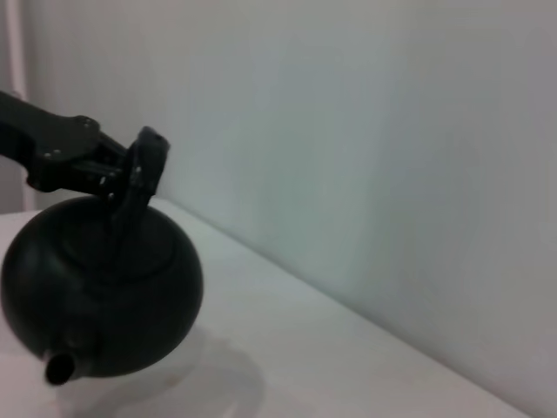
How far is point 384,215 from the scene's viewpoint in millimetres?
489

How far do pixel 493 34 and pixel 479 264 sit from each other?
6.87 inches

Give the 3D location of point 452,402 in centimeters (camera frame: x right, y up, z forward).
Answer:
(12.7, -14.6, 40.3)

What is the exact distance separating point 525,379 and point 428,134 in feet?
0.675

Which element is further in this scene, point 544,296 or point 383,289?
point 383,289

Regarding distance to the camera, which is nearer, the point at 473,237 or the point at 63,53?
the point at 473,237

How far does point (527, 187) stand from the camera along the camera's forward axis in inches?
15.12

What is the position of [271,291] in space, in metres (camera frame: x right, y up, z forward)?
(-0.013, -0.085, 0.553)

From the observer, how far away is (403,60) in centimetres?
44.4

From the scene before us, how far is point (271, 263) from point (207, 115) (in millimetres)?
214

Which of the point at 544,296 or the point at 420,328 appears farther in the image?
the point at 420,328

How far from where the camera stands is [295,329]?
48.4cm

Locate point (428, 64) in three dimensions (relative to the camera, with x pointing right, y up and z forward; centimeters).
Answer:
(11.6, 11.8, 42.6)

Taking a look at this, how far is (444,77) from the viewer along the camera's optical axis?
418mm

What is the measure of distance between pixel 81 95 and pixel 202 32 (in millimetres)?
438

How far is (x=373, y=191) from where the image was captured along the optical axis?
493 millimetres

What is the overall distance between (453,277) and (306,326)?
0.140 metres

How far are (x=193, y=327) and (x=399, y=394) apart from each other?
18.6cm

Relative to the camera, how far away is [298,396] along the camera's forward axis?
1.293ft

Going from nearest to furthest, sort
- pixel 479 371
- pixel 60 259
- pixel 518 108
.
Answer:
pixel 60 259 < pixel 518 108 < pixel 479 371

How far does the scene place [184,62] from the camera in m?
0.702

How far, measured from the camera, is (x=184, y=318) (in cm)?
31.7

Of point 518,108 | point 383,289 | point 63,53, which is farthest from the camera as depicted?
point 63,53
